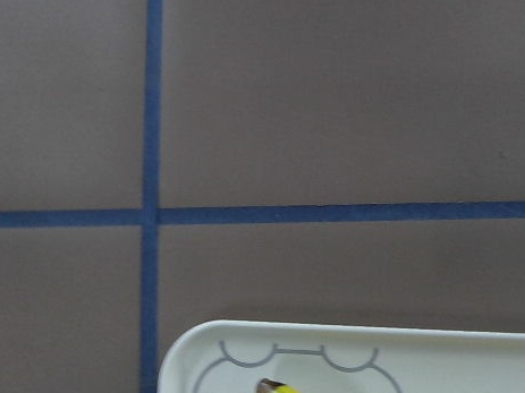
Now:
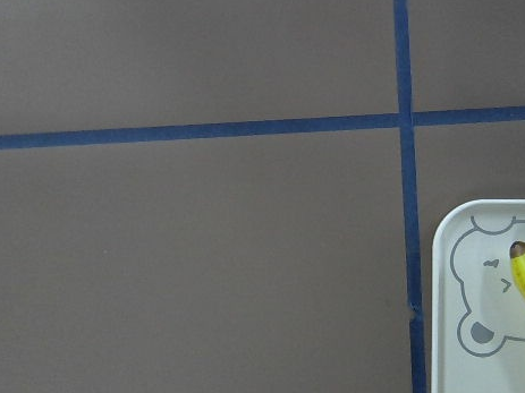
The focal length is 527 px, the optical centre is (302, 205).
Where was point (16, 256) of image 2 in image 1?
out of view
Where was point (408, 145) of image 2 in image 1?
[150, 249]
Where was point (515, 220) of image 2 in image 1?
[276, 349]
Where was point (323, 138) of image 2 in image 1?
[49, 238]
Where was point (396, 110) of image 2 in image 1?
[139, 205]
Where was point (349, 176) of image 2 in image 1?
[76, 285]
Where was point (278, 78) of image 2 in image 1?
[6, 167]
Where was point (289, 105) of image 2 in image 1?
[15, 198]
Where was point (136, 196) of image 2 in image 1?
out of view
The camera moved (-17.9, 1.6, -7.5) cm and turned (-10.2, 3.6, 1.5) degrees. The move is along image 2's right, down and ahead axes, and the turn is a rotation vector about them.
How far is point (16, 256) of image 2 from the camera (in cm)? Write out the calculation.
Same point in image 1: out of view, so can't triangulate
Estimated depth ≈ 36.5 cm
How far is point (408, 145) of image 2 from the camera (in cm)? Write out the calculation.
Same point in image 1: (150, 249)
Lens distortion: small
Without the rotation = (150, 249) rotated by (10.2, -3.6, -1.5) degrees = (113, 159)
Shift in x = 113 − 408 = -295 px
Pixels from centre = 113 − 302 = -189 px
Depth = (focal length × move right − pixels from centre × move ahead) ÷ shift = (527 × (-17.9) − (-189) × (-7.5)) ÷ (-295) = (-9433.3 − 1417.5) ÷ (-295) = -10850.8 ÷ (-295) = 36.8 cm
